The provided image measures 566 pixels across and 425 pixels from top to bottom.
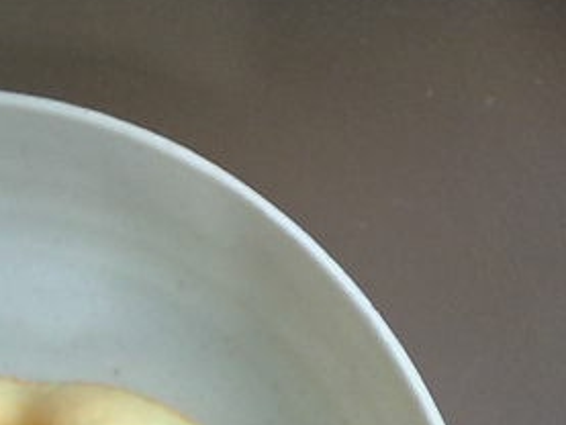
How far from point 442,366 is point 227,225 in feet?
0.148

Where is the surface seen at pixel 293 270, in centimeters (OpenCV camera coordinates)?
(0.2, 1.0, 16.2)

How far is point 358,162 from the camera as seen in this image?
0.171 meters

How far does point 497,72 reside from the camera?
6.48 inches

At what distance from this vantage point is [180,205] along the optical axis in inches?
6.52

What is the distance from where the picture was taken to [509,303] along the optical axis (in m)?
0.164

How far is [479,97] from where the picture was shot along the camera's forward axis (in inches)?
6.51

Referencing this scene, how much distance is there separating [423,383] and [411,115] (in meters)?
0.048

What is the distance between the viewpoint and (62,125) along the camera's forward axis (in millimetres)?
164

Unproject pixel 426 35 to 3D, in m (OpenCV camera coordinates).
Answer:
(0.026, -0.032, 0.168)

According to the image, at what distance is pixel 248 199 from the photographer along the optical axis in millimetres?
161

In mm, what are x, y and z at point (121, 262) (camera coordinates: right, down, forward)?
(-28, 9, 172)

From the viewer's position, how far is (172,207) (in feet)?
0.545

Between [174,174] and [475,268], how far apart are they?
0.055 m

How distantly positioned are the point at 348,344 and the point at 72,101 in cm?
7.0

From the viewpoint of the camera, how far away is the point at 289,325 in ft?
0.540

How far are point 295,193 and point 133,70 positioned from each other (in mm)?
38

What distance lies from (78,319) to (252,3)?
0.065 m
